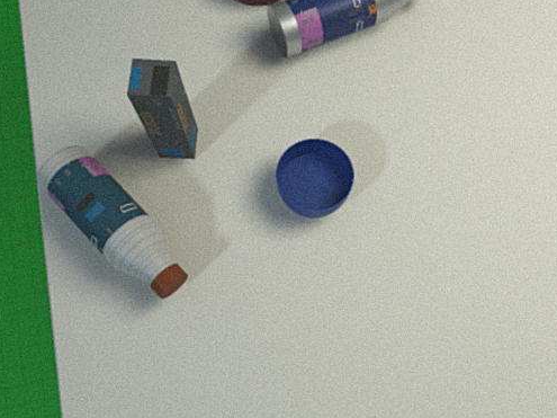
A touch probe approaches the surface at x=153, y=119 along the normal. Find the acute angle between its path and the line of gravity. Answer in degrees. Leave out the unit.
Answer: 90
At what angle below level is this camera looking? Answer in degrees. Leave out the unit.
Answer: 71
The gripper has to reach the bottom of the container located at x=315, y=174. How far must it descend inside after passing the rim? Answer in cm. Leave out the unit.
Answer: 2.5
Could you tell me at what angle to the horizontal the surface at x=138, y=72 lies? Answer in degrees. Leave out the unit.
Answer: 0
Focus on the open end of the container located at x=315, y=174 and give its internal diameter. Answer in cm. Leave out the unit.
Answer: 6.9
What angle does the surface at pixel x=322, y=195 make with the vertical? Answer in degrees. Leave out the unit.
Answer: 90
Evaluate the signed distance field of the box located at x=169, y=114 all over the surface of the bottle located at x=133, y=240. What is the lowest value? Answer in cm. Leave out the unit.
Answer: 4.6
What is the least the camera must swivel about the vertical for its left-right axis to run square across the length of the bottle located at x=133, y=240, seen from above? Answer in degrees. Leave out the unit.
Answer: 41
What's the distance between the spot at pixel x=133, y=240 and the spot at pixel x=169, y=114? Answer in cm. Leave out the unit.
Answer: 10.7
